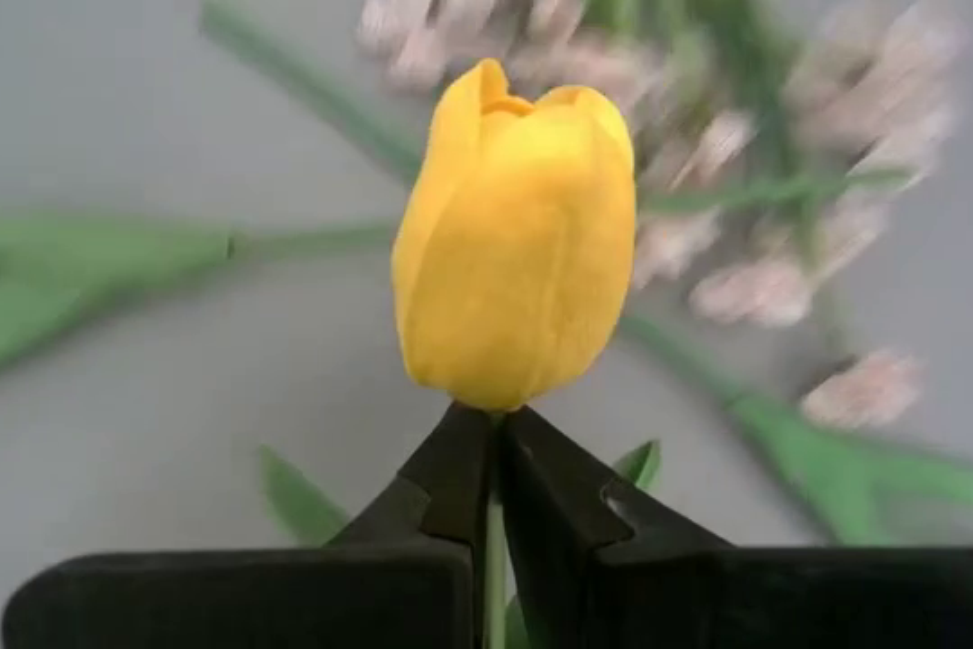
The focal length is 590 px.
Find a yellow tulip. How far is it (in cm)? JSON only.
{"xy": [514, 229], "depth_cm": 8.0}
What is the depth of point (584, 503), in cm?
6.8
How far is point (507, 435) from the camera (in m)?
0.091
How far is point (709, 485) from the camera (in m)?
0.188
